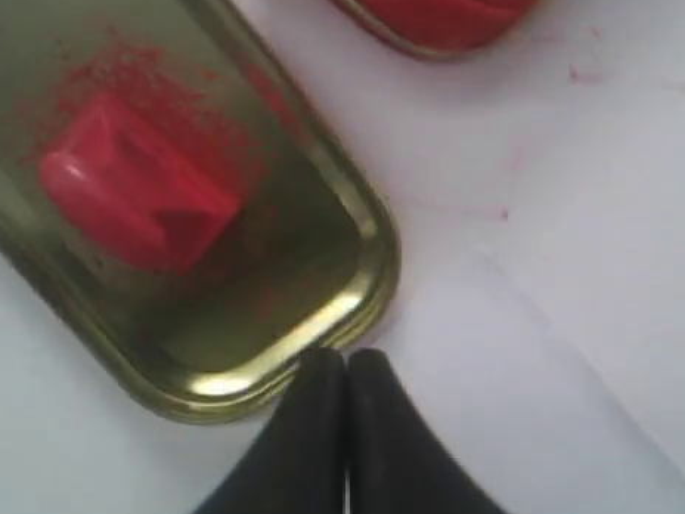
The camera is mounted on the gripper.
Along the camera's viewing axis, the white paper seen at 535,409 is 8.2in out.
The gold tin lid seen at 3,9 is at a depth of 7.3in.
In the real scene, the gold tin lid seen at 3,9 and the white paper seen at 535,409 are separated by 7.0in, point to point.
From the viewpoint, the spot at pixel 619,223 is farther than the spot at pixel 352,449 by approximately 4.1in.
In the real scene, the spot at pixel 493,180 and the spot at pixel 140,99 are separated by 3.8in, point to point.
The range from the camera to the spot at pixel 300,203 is 7.7in.
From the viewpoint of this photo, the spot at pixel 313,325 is 7.9in away.
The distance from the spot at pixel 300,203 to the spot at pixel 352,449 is 4.3in.
